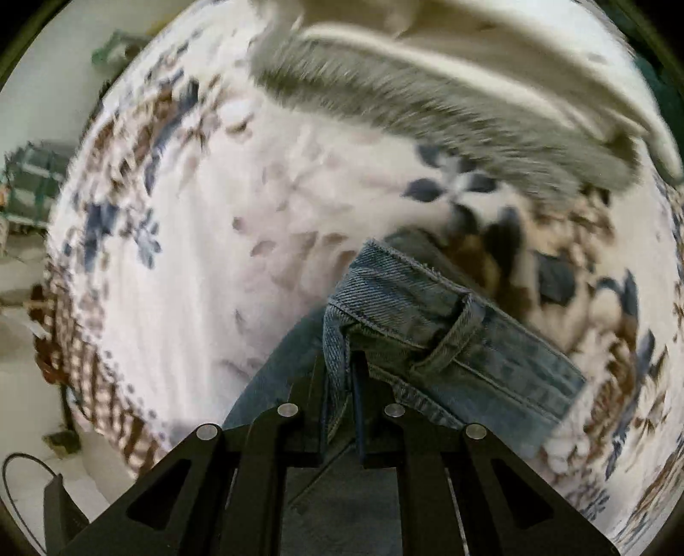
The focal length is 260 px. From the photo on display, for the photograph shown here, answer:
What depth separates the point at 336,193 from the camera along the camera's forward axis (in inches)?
6.81

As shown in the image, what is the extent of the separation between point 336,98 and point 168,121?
23.7cm

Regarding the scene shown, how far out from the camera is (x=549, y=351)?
0.411ft

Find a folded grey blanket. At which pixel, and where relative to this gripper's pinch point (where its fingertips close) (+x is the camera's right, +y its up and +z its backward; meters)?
(449, 116), offset (0.064, 0.140, 0.009)

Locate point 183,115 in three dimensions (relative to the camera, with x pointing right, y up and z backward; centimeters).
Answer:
(-18.2, 20.5, -21.6)

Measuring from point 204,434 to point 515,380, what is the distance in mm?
163

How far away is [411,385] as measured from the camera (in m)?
0.131

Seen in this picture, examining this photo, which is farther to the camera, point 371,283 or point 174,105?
point 174,105

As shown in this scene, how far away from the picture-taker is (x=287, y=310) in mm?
178

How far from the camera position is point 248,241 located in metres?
0.187

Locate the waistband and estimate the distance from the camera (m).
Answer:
[410, 308], 0.124 m

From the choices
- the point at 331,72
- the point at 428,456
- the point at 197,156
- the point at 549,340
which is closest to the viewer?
the point at 428,456

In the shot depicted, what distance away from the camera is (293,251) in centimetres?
17.9

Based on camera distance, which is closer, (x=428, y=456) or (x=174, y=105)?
(x=428, y=456)

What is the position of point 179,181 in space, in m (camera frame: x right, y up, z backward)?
(-0.156, 0.107, -0.208)

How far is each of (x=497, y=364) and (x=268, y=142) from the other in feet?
0.756

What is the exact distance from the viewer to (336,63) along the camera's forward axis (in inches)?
4.34

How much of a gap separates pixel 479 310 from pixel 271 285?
13.6 cm

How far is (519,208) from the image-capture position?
0.479ft
